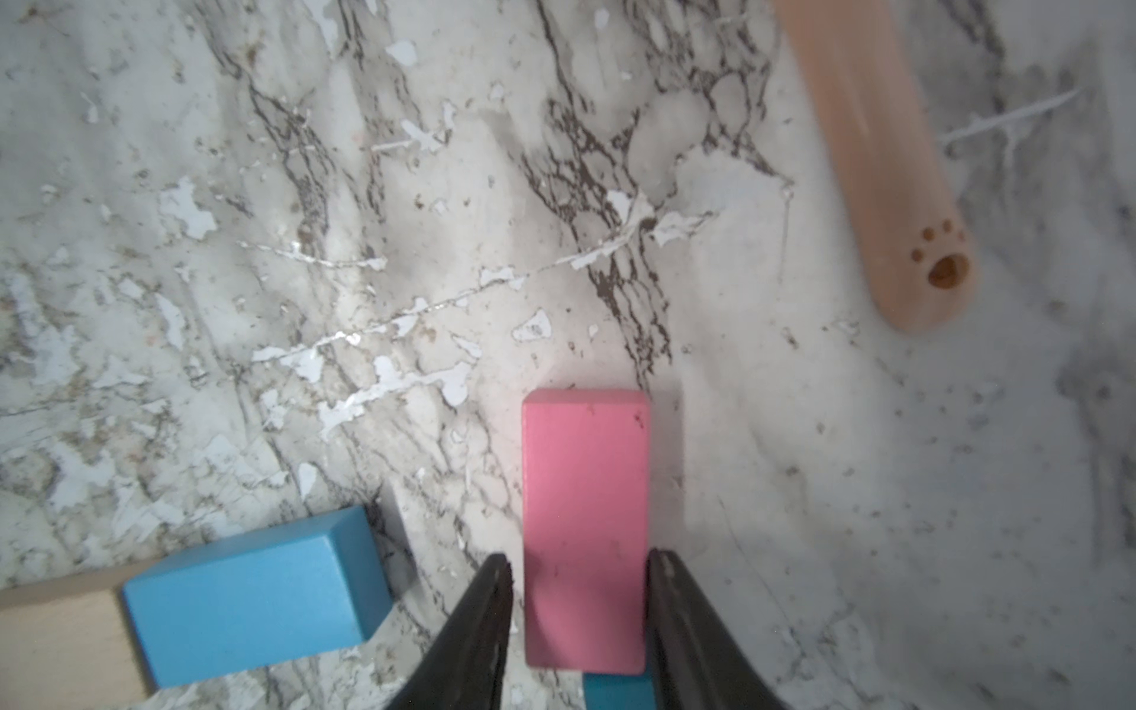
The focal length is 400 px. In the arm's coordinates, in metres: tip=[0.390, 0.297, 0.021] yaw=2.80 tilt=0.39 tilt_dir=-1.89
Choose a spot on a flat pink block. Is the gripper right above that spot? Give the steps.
Flat pink block: at (584, 486)
Going straight down, the gripper lands at: (573, 579)
Error right in the image ≈ 0.002 m
Error up in the image ≈ 0.023 m
Image right, in the arm's axes = (cos(yaw), sin(yaw)) = (cos(2.80), sin(2.80)) = (-0.942, 0.335)
Image up, in the arm's axes = (-sin(yaw), cos(yaw)) = (-0.335, -0.942)
Move = error right × image right + error up × image up = 0.002 × (-0.942, 0.335) + 0.023 × (-0.335, -0.942) = (-0.010, -0.021) m
Target = tip + move = (0.390, 0.297) + (-0.010, -0.021) = (0.380, 0.276) m
Length of the move = √((-0.010)² + (-0.021)²) = 0.023 m
Lined up (within 0.02 m)? 0.023 ≥ 0.02, so no
